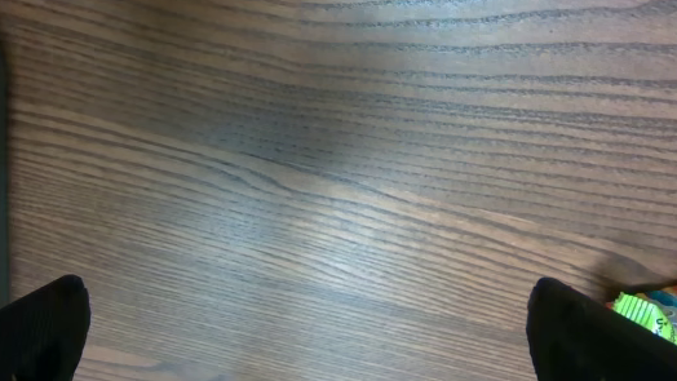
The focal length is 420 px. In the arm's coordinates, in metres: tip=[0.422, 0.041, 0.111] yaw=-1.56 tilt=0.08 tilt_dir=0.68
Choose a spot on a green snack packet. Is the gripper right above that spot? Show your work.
Green snack packet: at (632, 306)
Spot straight below the gripper: (314, 127)
Offset right in the picture ≈ 0.173 m
Offset up in the picture ≈ -0.093 m
Picture right, in the arm's axes = (cos(yaw), sin(yaw)) = (cos(-1.56), sin(-1.56)) = (0.011, -1.000)
Picture up, in the arm's axes = (-sin(yaw), cos(yaw)) = (1.000, 0.011)
Move = offset right * picture right + offset up * picture up = 0.173 * (0.011, -1.000) + (-0.093) * (1.000, 0.011) = (-0.091, -0.174) m
Target = tip + move = (0.422, 0.041) + (-0.091, -0.174) = (0.331, -0.133) m
Length of the move = sqrt((-0.091)^2 + (-0.174)^2) = 0.196 m
Lined up (within 0.02 m)? 0.196 >= 0.02, so no
